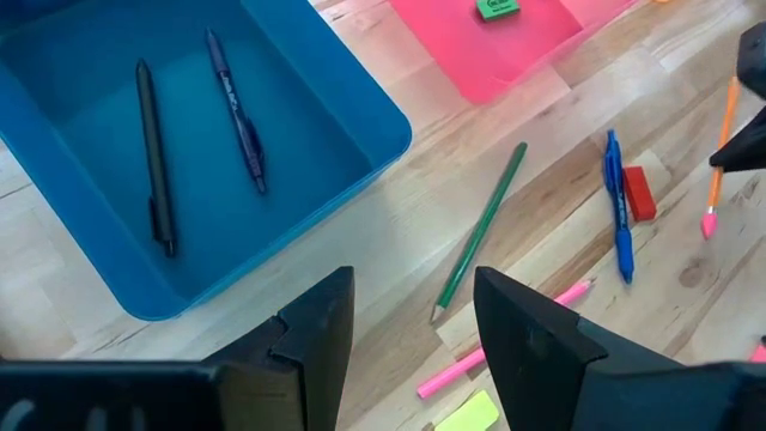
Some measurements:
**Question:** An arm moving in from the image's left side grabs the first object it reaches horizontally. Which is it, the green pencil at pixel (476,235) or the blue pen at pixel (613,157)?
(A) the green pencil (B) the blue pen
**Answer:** A

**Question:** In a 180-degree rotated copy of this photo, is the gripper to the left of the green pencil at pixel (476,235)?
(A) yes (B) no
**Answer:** B

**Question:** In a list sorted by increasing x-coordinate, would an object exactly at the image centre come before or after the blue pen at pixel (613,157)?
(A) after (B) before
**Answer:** B

